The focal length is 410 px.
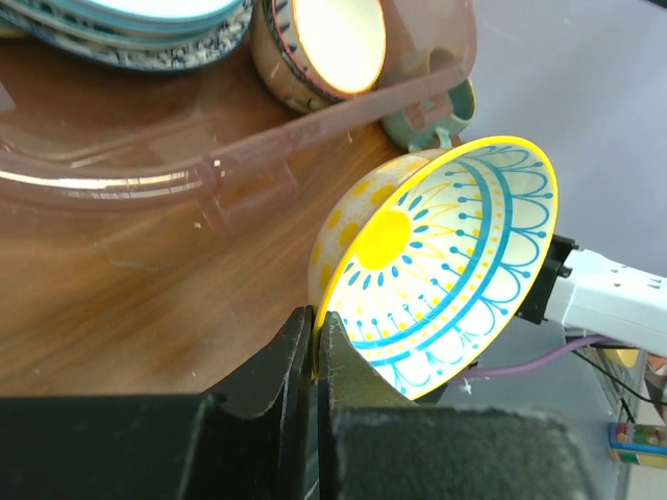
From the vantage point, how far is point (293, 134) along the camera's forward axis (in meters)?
0.187

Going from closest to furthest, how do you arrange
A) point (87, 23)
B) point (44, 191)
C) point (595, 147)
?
point (44, 191), point (87, 23), point (595, 147)

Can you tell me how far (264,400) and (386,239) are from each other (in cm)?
13.2

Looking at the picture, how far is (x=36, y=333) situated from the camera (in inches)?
9.24

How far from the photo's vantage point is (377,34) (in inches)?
14.69

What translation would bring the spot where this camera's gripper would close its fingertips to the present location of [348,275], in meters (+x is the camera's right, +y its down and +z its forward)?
(0.012, -0.014, 0.038)

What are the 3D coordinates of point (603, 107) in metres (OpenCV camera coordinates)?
(0.351, -0.194, 0.534)

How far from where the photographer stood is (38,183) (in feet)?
0.389

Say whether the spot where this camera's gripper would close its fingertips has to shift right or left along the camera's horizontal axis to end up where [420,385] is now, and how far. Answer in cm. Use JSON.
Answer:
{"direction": "right", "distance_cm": 4.5}

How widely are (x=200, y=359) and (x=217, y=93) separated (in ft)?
0.729

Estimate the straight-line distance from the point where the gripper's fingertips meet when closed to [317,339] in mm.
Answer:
27

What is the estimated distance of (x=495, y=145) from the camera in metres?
0.140

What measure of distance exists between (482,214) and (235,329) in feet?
0.684

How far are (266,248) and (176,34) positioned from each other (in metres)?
0.169

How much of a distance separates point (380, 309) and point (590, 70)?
1.701 feet

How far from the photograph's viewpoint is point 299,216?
38.0 centimetres

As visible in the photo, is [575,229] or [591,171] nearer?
[591,171]

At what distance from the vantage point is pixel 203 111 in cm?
33.6

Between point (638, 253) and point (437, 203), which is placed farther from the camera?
point (638, 253)

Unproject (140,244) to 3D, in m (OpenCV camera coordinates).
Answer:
(-0.140, -0.006, 0.283)

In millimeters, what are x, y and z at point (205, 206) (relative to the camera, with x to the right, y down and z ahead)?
(-54, -19, 163)

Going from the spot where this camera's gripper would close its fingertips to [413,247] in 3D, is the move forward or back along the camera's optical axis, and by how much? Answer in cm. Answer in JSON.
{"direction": "forward", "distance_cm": 5.5}

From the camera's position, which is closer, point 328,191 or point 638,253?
point 328,191

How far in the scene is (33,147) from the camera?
0.252 m

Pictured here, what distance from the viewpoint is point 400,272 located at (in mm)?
205

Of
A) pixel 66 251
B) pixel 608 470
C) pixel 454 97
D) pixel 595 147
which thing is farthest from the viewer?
pixel 608 470

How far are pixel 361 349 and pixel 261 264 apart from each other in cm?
17.7
